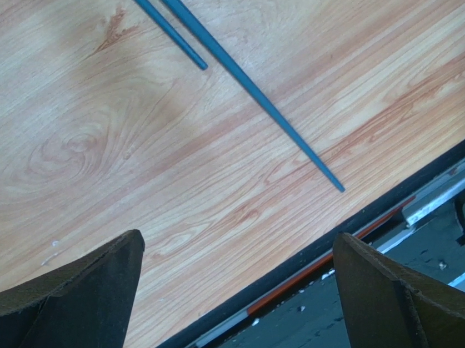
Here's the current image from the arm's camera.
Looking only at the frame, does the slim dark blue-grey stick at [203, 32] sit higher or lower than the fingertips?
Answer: Higher
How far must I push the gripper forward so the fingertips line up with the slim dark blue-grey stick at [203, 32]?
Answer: 4.3 in
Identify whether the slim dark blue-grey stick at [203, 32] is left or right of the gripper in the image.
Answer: Left
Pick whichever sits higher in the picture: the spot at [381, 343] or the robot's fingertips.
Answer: The robot's fingertips
